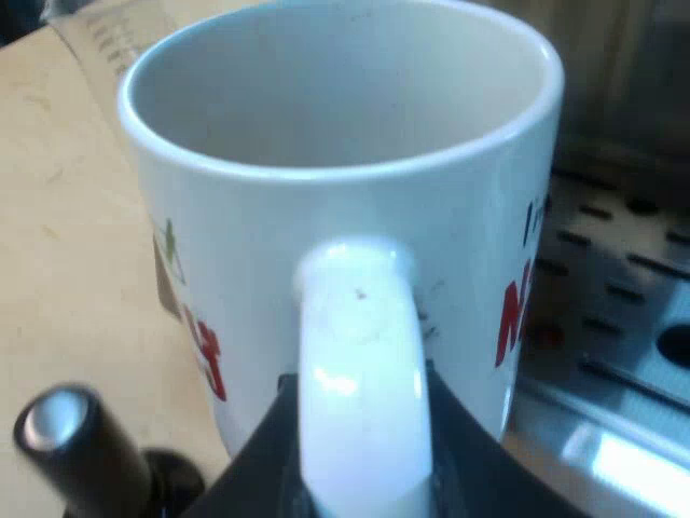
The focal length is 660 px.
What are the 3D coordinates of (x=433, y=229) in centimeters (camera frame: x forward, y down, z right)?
(11.5, -0.7, 1.4)

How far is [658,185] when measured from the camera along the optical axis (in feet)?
0.769

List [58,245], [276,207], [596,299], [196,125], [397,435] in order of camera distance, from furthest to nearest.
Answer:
[58,245] > [596,299] > [196,125] > [276,207] > [397,435]

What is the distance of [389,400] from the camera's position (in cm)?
8.6

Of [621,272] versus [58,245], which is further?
[58,245]

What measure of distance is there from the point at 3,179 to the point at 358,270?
36.4 cm

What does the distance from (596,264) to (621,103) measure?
69mm

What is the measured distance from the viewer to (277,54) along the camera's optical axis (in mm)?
161

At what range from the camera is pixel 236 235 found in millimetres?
115

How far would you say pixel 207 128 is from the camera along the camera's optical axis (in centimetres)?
15.8

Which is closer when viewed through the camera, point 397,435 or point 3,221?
point 397,435

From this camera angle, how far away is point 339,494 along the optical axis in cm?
8.0

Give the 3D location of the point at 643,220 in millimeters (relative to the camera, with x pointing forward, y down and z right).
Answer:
(223, -17, 97)

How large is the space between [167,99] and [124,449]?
0.368 feet

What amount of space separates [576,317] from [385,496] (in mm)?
136

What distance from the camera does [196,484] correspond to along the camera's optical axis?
23.0 centimetres

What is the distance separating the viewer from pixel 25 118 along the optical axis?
0.449m

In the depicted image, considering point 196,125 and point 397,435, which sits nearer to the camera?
point 397,435

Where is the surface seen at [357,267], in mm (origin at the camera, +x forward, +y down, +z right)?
(107, -1, 0)

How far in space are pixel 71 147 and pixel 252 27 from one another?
0.302 metres

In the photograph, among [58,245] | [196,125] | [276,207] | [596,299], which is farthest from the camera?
[58,245]

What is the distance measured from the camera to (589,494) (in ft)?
0.583

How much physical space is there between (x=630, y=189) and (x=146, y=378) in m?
0.202
